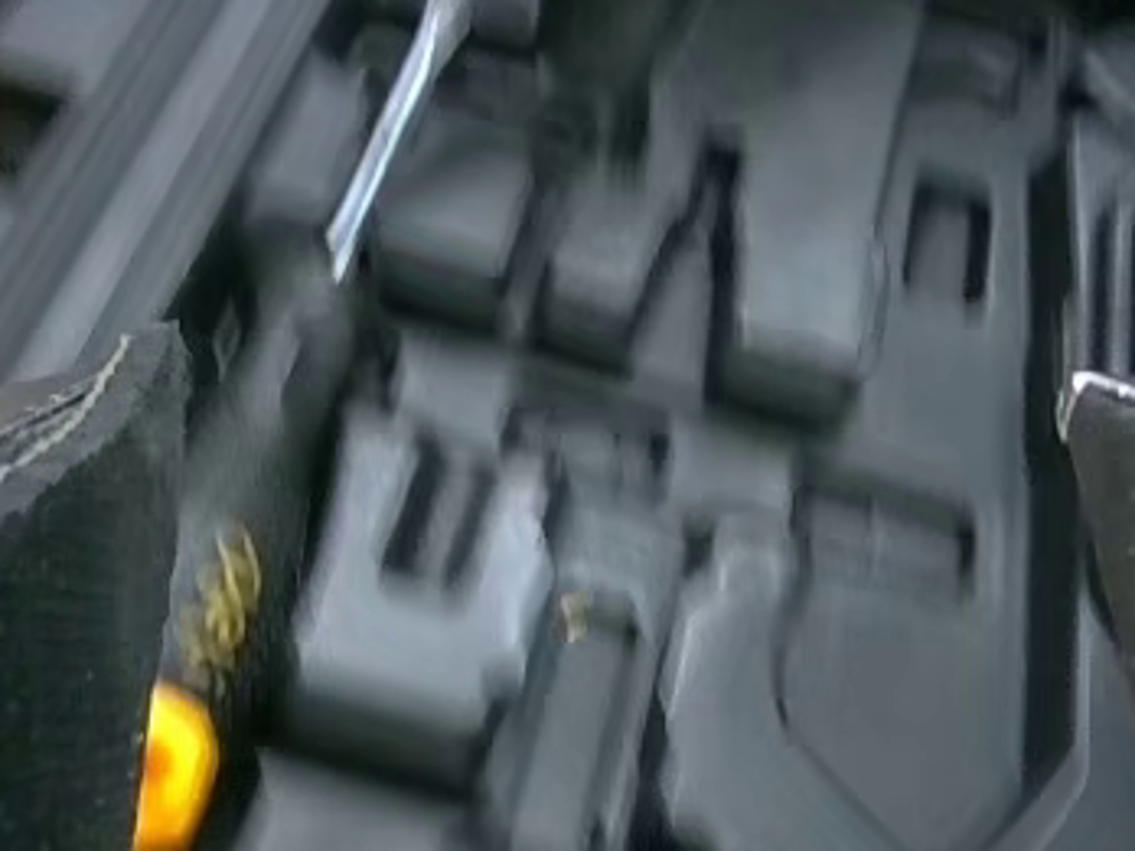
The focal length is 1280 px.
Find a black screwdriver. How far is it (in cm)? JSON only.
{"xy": [259, 445], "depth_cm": 17.2}
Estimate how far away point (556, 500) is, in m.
0.184
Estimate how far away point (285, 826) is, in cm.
15.1
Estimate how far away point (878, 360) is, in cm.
20.2
